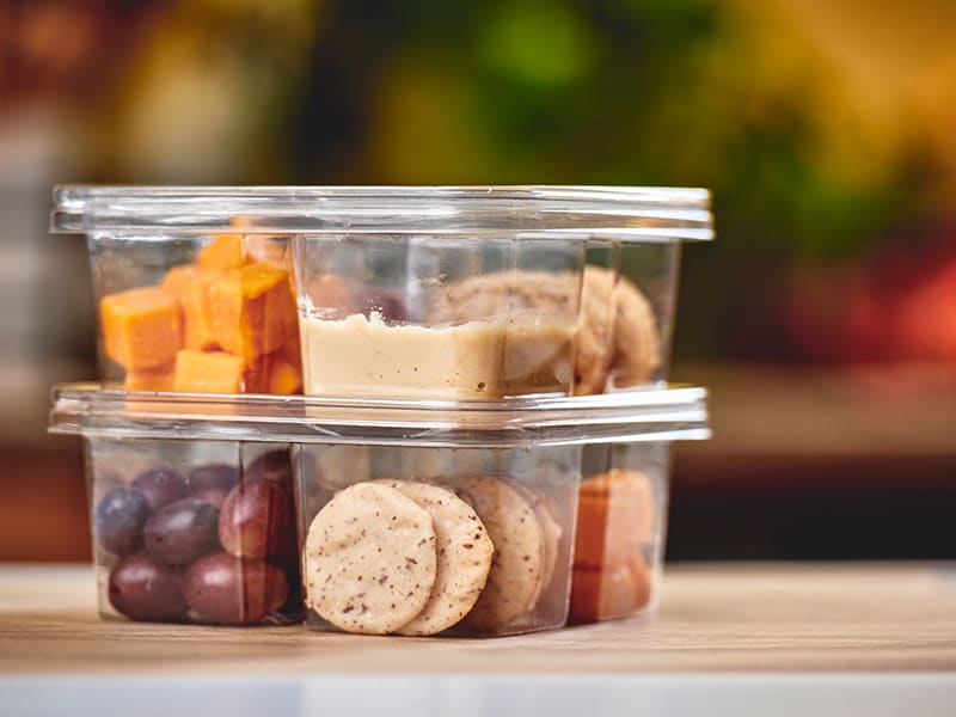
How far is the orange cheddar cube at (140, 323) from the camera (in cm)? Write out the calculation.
Edge pixels: (140, 287), (140, 370)
True size ≈ 2.1 cm
Size in pixels = 370 − 287 = 83 px
Focal length ≈ 2320 px
Distance = focal length × true size ÷ size in pixels = 2320 × 2.1 ÷ 83 = 58.7 cm
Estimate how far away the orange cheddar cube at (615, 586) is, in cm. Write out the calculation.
Edge pixels: (570, 598), (652, 583)
True size ≈ 2.1 cm
Size in pixels = √((652 − 570)² + (598 − 583)²) = 83 px
Distance = focal length × true size ÷ size in pixels = 2320 × 2.1 ÷ 83 = 58.7 cm
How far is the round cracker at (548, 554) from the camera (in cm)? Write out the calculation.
Edge pixels: (517, 483), (531, 610)
True size ≈ 3.1 cm
Size in pixels = √((531 − 517)² + (610 − 483)²) = 128 px
Distance = focal length × true size ÷ size in pixels = 2320 × 3.1 ÷ 128 = 56.2 cm
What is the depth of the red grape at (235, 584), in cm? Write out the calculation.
Edge pixels: (181, 588), (289, 588)
True size ≈ 2.6 cm
Size in pixels = 289 − 181 = 108 px
Distance = focal length × true size ÷ size in pixels = 2320 × 2.6 ÷ 108 = 55.9 cm
